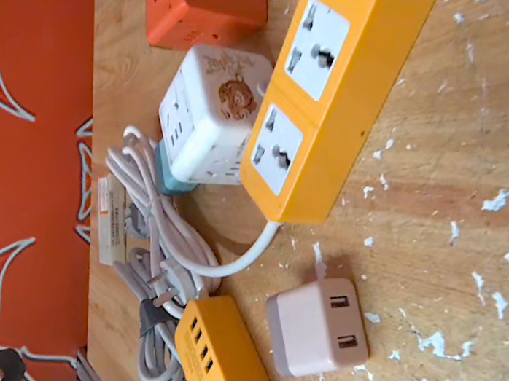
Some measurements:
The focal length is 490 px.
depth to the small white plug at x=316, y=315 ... 23 cm
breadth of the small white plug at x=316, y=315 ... 5 cm
